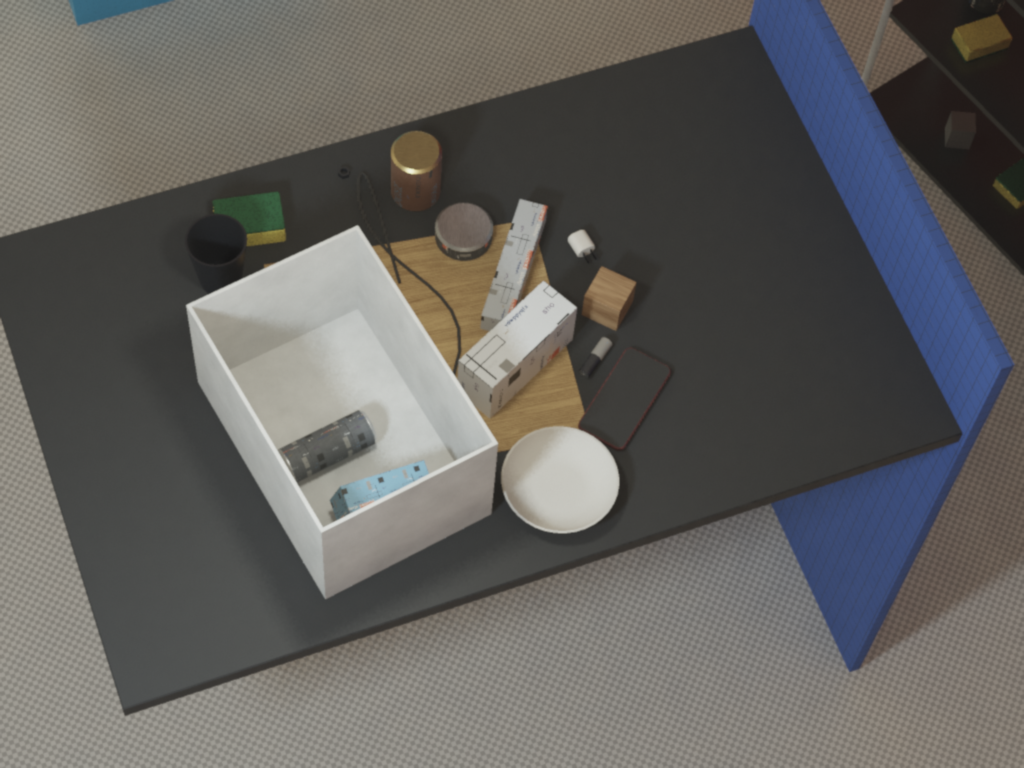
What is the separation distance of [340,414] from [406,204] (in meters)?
0.354

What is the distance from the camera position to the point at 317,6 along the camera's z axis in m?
4.719

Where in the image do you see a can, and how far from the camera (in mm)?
(463, 231), 3344 mm

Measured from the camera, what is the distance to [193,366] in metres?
3.260

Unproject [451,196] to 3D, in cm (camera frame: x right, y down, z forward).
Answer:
(-9.0, -28.0, 341.5)

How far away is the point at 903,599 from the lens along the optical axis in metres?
4.160

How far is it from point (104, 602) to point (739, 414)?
92.7 centimetres

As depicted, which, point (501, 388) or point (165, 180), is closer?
point (501, 388)

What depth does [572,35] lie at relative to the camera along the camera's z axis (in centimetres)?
471.6

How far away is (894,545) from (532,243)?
2.691ft

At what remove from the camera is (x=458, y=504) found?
307.8 centimetres

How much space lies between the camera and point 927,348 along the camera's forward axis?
3302 mm

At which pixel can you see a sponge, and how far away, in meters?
(256,216), 3.336 meters

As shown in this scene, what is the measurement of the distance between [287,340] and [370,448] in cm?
20.8

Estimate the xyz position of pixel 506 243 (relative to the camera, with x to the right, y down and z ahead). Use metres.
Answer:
(-0.008, -0.205, 3.331)

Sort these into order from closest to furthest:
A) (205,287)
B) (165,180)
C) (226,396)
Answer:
(226,396)
(205,287)
(165,180)

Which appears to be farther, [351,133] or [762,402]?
[351,133]

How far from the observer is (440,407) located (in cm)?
314.1

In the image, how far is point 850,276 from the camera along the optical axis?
338.4 centimetres
